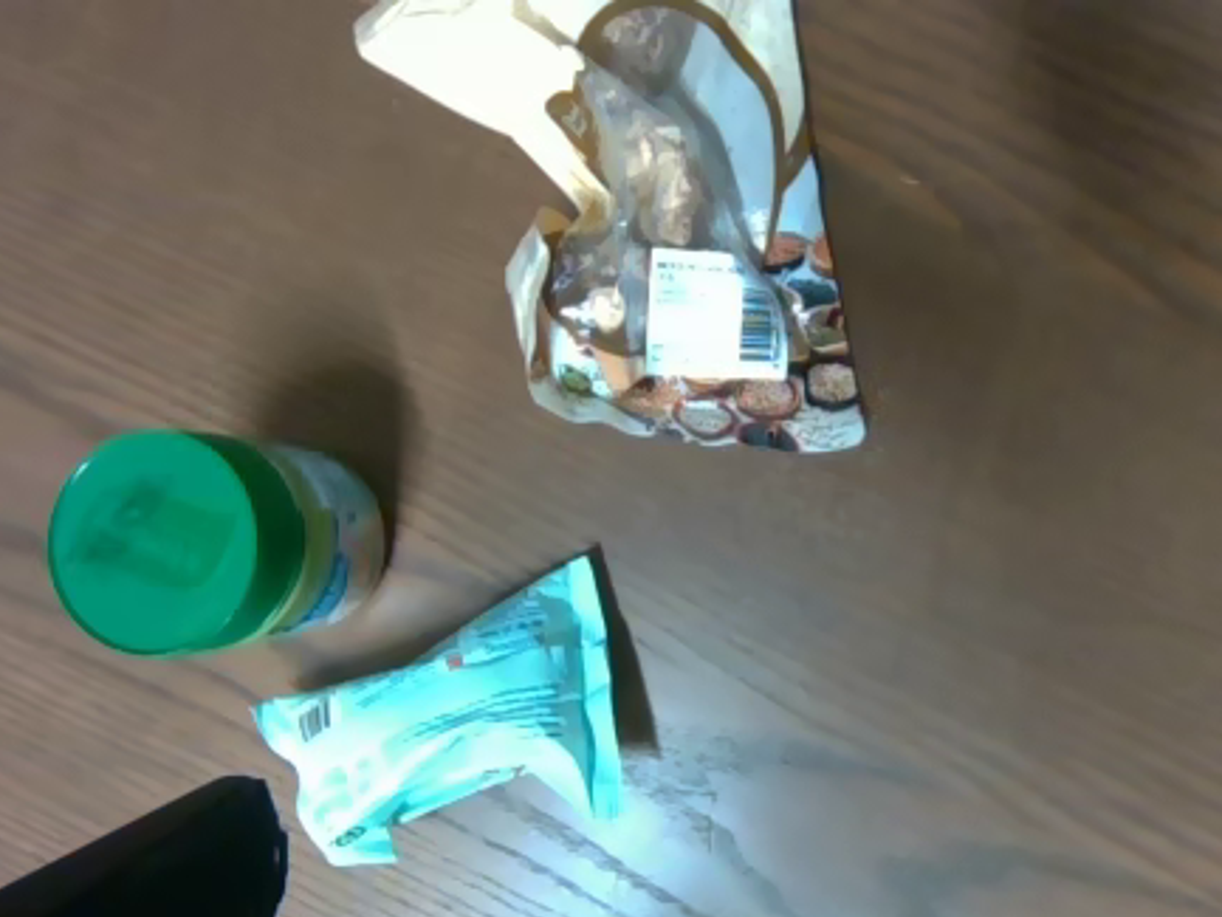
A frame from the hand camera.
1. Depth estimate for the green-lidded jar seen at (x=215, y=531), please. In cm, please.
25.6
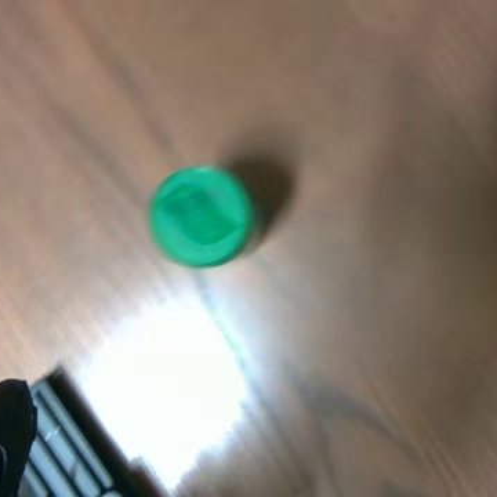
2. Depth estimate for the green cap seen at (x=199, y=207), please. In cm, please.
28.7
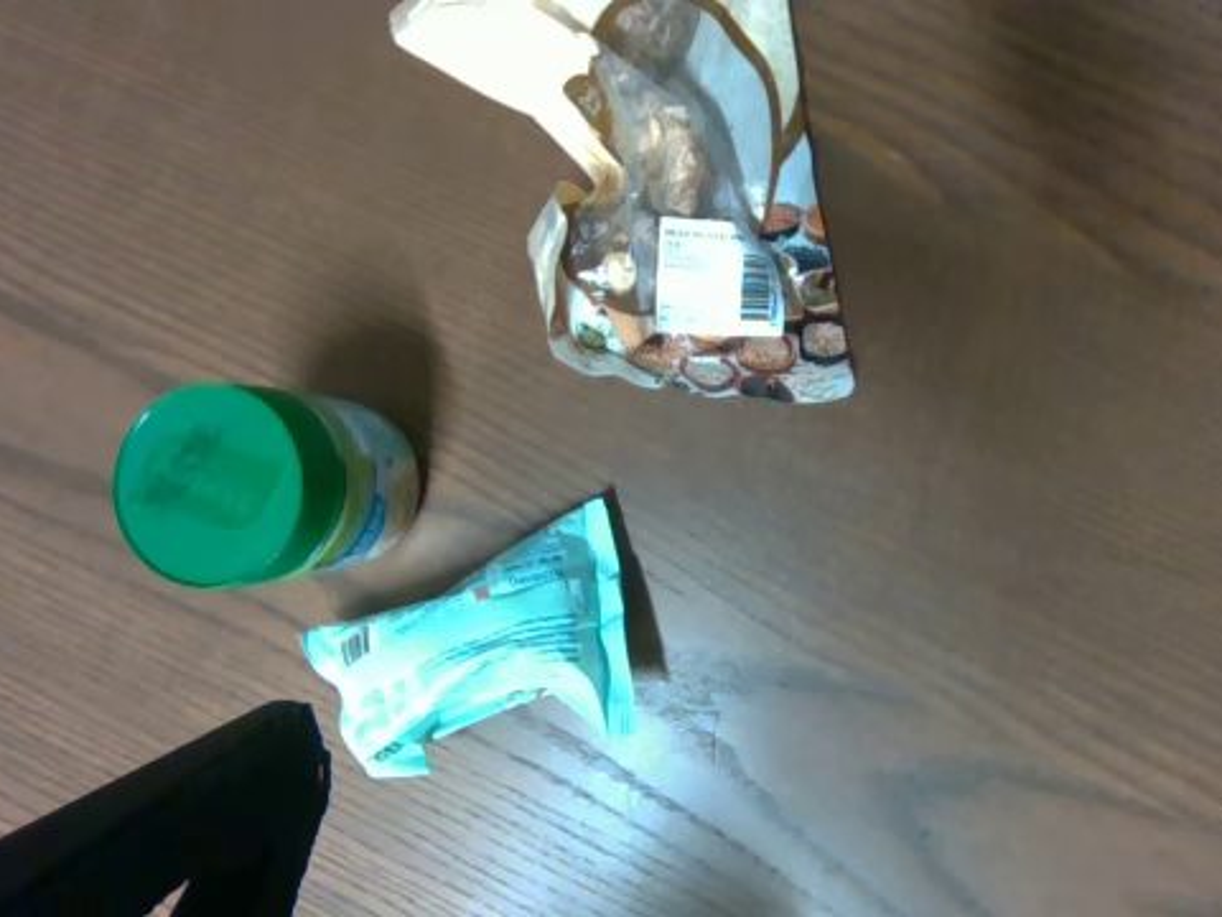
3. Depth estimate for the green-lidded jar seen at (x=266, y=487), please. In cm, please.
25.5
